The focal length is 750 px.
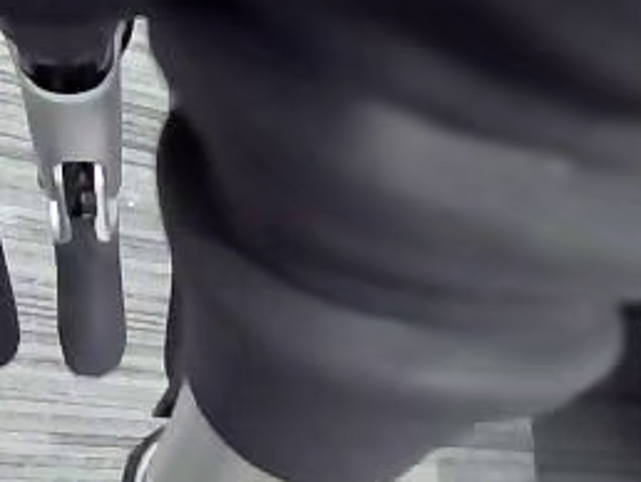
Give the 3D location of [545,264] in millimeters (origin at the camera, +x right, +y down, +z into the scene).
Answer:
(17, 2, 64)

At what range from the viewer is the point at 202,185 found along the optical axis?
70mm

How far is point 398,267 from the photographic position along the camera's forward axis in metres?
0.064

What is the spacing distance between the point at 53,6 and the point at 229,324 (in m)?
0.036

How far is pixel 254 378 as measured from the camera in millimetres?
77

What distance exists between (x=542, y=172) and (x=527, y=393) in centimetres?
2.5

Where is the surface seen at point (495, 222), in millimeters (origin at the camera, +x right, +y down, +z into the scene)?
(13, -1, 62)

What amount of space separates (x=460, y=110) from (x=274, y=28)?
0.015 m

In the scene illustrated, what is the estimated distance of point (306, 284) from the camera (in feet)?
0.223

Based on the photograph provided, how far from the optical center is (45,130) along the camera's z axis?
13.2 centimetres

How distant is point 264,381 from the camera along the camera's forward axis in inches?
3.01

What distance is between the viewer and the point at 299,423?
0.080 m

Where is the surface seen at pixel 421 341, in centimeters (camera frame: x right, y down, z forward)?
(0.8, 0.9, 6.7)

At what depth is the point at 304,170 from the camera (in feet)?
0.207

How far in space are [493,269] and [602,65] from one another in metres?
0.016

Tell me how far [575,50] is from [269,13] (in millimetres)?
22

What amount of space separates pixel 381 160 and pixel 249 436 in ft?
0.125

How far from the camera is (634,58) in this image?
5.7 centimetres
